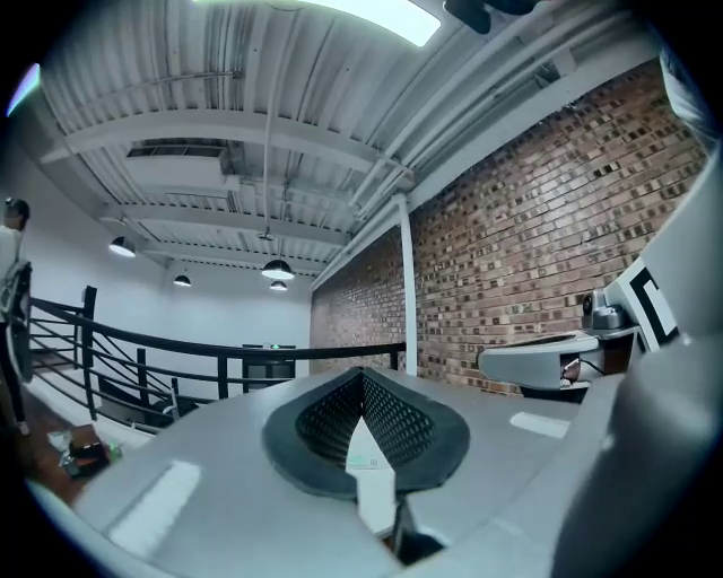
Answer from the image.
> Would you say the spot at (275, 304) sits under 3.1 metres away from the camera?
no
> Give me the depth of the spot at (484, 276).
1.03 metres
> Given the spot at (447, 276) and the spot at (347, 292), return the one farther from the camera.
the spot at (347, 292)
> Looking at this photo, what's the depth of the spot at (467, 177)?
1.15 metres
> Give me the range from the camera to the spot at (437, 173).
1.45 metres
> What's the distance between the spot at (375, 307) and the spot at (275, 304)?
4.69 metres
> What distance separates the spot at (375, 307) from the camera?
2.28 metres
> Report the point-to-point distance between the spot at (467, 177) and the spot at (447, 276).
0.86 metres
